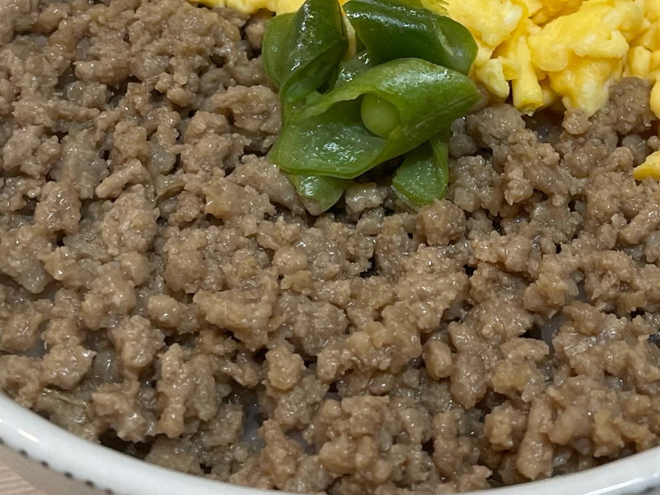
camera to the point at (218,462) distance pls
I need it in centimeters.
About 14.7 centimetres from the camera.

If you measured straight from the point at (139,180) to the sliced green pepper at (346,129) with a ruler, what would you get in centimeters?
Roughly 2.5 centimetres in a straight line.

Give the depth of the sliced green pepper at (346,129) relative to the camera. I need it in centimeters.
16.4 centimetres or so.

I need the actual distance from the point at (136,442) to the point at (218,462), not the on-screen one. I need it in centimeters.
About 0.9 centimetres apart.

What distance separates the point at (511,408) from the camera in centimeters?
It's about 14.8 centimetres away.

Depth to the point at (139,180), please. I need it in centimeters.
Maybe 15.9 centimetres.

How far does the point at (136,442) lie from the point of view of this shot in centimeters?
Somewhere near 14.4 centimetres.

